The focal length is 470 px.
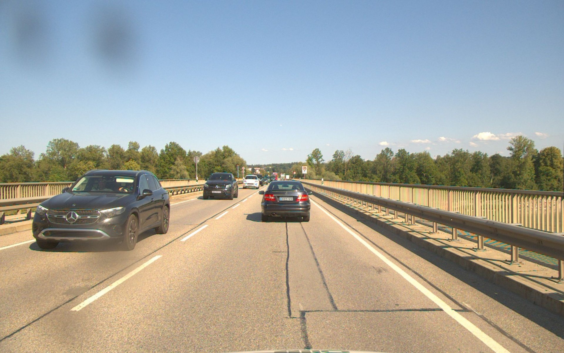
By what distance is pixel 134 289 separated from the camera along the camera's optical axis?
6.44 m

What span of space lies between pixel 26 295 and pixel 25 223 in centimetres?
819

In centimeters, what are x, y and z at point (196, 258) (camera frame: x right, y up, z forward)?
(-171, -154, 903)

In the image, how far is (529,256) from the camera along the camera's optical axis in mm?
8046

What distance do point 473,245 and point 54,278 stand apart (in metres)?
7.67

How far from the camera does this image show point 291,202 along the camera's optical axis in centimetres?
1534

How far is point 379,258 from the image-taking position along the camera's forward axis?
361 inches

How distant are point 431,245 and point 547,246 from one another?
159 inches

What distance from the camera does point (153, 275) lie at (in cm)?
741

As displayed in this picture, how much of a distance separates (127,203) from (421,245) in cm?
654

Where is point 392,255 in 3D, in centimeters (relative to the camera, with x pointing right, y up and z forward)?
(213, -157, 959)

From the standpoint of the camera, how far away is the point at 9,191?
1494cm

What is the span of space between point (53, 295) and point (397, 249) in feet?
22.9

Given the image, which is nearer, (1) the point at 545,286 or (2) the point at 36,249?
(1) the point at 545,286

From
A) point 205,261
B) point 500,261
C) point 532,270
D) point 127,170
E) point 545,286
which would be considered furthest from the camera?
point 127,170

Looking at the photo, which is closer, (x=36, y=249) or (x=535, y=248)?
(x=535, y=248)

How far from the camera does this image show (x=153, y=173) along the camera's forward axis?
40.3 ft

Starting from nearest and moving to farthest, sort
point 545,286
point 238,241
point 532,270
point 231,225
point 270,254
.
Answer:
point 545,286 → point 532,270 → point 270,254 → point 238,241 → point 231,225

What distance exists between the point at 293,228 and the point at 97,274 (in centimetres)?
772

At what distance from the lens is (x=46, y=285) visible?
6631 mm

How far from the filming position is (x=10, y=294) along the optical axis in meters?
6.14

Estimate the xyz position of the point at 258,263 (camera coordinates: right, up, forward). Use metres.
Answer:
(-0.51, -1.53, 8.48)

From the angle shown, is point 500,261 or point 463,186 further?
point 463,186
